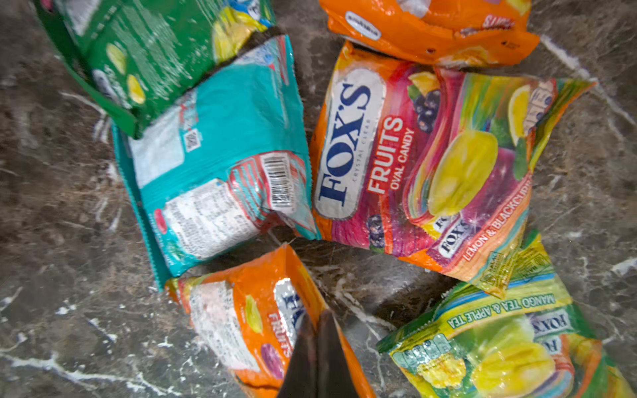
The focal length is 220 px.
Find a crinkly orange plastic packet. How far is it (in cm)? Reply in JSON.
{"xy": [428, 144], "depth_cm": 13.4}
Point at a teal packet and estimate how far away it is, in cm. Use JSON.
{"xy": [215, 170], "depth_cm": 14.1}
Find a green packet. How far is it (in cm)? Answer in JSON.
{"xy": [518, 346], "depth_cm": 14.8}
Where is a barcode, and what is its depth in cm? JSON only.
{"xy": [191, 137], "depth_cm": 14.8}
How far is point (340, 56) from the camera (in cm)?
15.1
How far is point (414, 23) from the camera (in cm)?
12.0
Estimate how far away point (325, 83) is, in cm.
16.9
